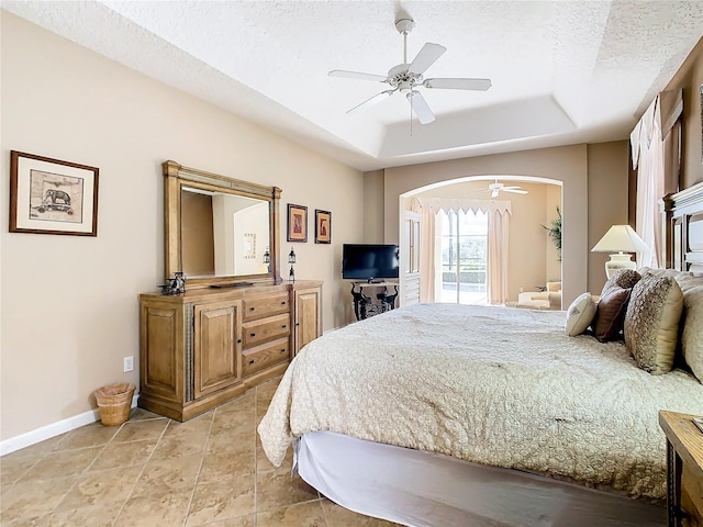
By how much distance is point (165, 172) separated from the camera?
9.71 ft

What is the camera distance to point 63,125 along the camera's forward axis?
2395 millimetres

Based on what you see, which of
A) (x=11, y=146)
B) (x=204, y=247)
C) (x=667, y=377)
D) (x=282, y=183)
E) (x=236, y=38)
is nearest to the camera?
(x=667, y=377)

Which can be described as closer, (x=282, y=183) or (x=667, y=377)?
(x=667, y=377)

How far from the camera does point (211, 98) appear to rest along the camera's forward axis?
3229mm

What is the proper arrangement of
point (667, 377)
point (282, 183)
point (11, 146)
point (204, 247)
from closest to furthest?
1. point (667, 377)
2. point (11, 146)
3. point (204, 247)
4. point (282, 183)

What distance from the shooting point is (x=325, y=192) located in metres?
5.07

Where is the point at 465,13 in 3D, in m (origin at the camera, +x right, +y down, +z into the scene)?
(0.79, -1.74, 2.51)

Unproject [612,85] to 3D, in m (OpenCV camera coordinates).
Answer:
(2.09, -1.43, 2.90)

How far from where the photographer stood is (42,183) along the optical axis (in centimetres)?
230

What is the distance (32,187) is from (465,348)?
274 centimetres

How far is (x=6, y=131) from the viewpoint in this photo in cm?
214

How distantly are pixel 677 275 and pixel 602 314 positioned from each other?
19.8 inches

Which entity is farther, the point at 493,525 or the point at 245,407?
the point at 245,407

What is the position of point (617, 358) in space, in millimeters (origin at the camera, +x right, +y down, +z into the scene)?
(1143, 408, 1551)

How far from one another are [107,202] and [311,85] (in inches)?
82.2

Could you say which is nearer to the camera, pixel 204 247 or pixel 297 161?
pixel 204 247

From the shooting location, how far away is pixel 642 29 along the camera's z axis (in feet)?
6.95

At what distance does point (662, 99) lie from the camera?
2.79m

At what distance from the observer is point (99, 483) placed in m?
1.90

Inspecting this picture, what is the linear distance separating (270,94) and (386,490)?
3.11 m

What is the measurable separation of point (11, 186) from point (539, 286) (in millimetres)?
8359

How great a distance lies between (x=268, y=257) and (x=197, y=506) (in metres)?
2.57
